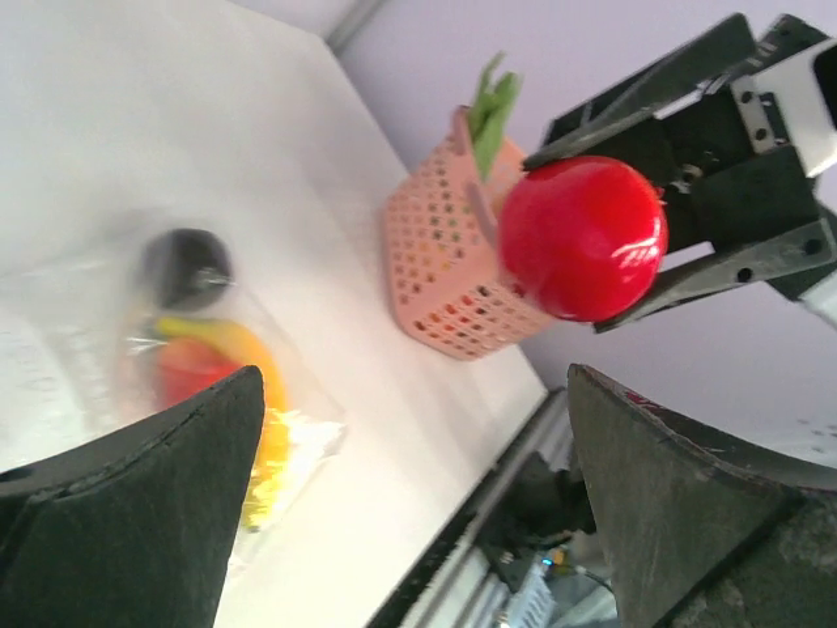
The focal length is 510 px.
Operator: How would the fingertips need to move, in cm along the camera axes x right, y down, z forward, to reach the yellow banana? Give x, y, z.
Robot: (-14.4, -0.2, 23.3)
